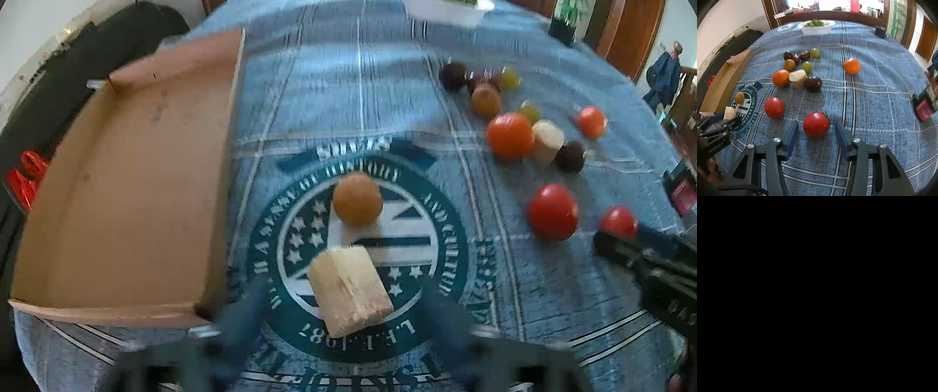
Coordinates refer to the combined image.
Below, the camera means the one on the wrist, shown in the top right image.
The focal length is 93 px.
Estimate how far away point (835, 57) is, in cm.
20.9
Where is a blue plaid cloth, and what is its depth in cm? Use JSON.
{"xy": [870, 98], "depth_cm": 14.0}
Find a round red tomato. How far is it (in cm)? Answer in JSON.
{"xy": [816, 124], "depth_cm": 10.3}
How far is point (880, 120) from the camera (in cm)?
11.7
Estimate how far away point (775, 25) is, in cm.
101.0
